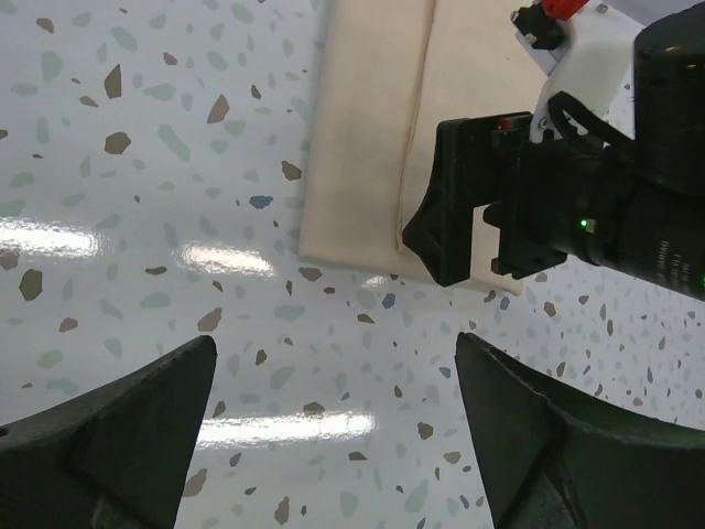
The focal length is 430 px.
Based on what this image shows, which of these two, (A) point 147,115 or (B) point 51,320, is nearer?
(B) point 51,320

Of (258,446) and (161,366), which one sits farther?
(258,446)

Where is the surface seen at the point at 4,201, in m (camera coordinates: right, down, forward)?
(-0.227, -0.043, 0.272)

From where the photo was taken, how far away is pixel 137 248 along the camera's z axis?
30.4 cm

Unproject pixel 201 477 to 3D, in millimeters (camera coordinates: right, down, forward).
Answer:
(-116, 153, 311)

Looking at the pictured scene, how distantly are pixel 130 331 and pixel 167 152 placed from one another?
0.13 m

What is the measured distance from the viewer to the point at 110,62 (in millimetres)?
305

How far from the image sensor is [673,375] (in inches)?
23.36

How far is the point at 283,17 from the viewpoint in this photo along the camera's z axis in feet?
1.21

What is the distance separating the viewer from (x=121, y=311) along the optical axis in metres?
0.30

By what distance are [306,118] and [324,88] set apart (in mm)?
29

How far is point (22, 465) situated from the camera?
0.199 ft

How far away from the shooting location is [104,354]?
29.0 cm

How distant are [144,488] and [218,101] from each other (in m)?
0.31

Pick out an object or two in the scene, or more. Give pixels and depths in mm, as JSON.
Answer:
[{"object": "wrap", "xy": [375, 132], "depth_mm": 371}]

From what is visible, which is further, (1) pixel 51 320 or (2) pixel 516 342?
(2) pixel 516 342

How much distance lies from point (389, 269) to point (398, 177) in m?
0.08

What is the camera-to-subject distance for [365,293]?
384 mm
